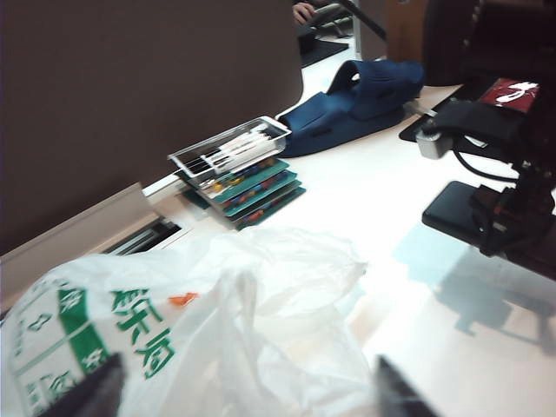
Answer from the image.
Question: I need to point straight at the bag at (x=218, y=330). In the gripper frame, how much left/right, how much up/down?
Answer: left: 1.2 inches and down: 3.6 inches

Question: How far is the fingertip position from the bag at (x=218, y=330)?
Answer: 5.4 inches

